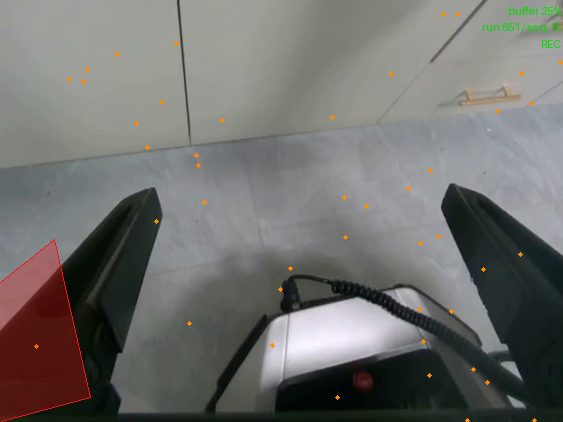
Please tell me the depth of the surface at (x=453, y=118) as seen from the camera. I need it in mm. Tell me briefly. The depth is 1041 mm.
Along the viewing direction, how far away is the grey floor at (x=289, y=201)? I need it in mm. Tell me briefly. About 886 mm.
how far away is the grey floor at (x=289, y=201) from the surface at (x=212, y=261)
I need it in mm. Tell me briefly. Around 223 mm, point to point.
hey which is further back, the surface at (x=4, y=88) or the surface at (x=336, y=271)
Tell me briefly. Probably the surface at (x=336, y=271).
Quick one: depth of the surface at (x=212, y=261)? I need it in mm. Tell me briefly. The depth is 808 mm.
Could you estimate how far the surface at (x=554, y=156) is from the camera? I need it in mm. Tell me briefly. 1074 mm or so.
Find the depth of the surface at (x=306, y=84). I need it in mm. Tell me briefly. It's 626 mm away.
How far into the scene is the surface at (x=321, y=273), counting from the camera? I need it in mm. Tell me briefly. It's roughly 849 mm from the lens.
